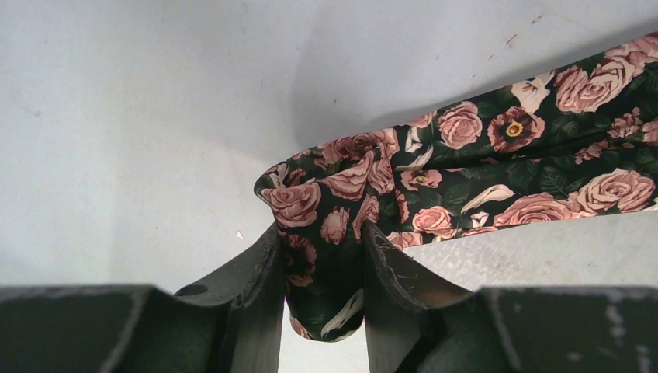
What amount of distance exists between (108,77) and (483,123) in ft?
0.59

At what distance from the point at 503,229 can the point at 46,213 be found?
10.42 inches

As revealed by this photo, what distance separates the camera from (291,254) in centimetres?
11.3

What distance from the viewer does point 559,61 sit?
0.14 meters

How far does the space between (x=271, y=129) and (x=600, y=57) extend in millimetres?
145

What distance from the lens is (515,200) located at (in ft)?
0.52

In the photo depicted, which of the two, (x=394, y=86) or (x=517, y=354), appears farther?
(x=394, y=86)

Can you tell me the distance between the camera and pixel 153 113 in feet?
0.56

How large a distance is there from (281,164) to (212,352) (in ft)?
0.32

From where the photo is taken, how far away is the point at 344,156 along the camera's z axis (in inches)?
6.02

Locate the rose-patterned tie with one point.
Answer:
[496,166]

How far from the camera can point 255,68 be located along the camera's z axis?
156 mm

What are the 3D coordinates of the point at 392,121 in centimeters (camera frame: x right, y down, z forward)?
(2.9, -3.1, 15.9)

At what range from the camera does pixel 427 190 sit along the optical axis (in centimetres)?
16.1

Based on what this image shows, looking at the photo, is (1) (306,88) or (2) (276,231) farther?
(1) (306,88)

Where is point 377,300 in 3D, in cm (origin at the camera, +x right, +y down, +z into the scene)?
(1.4, 3.4, 10.1)

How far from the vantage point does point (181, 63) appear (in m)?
0.16

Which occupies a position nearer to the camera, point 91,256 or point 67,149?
point 67,149
